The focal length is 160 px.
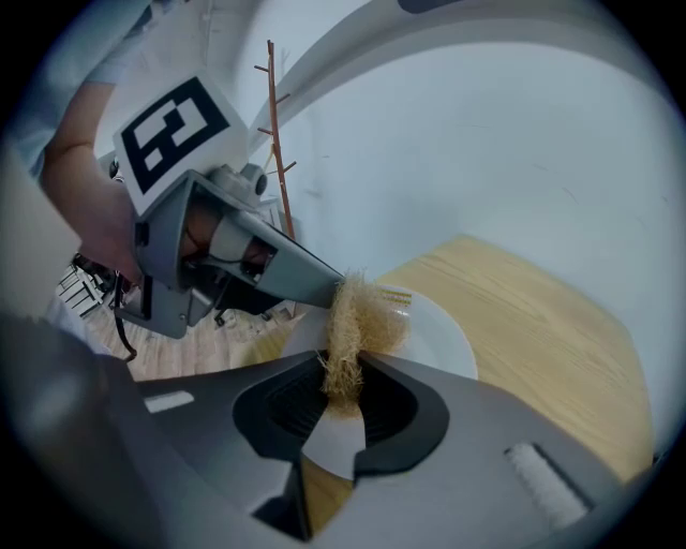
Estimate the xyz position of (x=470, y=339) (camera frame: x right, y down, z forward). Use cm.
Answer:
(14.1, 7.5, 14.7)

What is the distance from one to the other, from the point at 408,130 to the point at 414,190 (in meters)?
0.194

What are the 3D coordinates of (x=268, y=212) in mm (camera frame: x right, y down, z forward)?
(-583, -460, 1138)

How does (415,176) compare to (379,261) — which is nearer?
(415,176)

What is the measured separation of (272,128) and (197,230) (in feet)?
3.032

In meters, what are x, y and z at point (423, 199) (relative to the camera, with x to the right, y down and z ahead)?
(0.254, -0.231, 0.459)

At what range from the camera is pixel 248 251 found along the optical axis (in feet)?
0.256

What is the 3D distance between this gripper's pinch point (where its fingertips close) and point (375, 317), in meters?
0.037

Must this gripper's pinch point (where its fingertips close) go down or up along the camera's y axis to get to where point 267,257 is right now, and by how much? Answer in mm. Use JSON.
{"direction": "up", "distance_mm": 61}

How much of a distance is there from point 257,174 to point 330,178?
0.790 m

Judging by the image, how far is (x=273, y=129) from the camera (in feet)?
1.997

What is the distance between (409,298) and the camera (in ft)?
0.461

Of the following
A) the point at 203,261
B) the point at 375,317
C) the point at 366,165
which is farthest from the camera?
the point at 366,165

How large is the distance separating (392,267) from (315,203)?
0.649 m

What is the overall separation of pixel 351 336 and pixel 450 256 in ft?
0.980

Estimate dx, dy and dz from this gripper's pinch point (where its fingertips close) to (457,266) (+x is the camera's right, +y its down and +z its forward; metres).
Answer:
(0.217, -0.064, 0.158)

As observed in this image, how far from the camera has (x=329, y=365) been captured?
3.42 inches

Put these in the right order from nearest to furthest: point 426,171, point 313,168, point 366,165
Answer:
point 426,171
point 366,165
point 313,168

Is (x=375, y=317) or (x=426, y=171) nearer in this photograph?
(x=375, y=317)

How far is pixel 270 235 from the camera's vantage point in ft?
0.253

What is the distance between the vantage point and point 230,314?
1.103m

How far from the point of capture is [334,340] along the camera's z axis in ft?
0.315

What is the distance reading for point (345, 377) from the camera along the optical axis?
83 millimetres

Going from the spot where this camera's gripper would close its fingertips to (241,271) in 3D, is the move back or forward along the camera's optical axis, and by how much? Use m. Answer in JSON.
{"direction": "back", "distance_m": 0.027}

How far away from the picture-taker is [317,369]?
0.266ft

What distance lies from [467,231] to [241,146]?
0.518 metres

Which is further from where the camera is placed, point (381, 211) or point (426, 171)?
point (381, 211)
